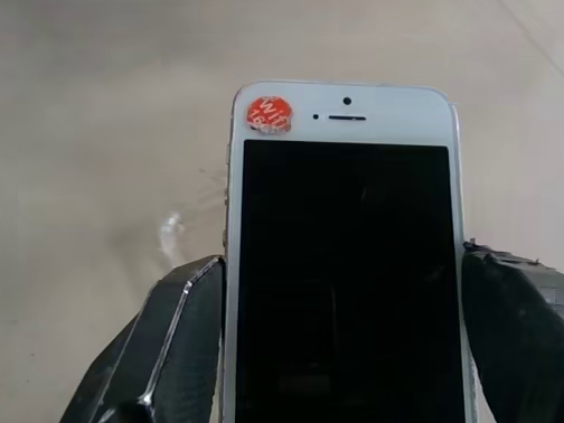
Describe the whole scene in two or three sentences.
A white smartphone with a dark, blank screen sits between two black gripper fingers. A round red sticker with white lettering is stuck near its top left corner. Behind it is a plain beige-grey surface with a few faint marks.

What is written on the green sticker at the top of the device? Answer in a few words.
The sticker is red; it seems to say "Wifi".

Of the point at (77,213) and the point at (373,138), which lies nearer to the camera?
the point at (373,138)

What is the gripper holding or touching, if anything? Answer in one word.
Phone

